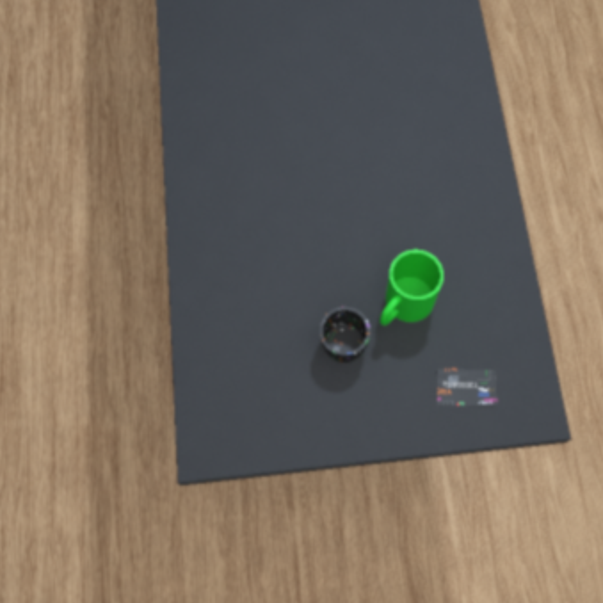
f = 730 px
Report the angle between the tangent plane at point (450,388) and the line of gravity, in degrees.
around 90°
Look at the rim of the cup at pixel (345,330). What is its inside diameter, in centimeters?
around 6 cm
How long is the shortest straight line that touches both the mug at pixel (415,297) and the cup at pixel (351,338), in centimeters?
around 2 cm
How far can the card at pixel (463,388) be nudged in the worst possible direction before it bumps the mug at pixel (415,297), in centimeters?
around 8 cm
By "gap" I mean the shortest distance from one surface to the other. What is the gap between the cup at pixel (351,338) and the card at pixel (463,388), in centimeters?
around 11 cm
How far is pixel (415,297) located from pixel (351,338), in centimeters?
around 13 cm
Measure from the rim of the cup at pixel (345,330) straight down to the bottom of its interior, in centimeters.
around 5 cm
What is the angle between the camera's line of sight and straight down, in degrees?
around 22°
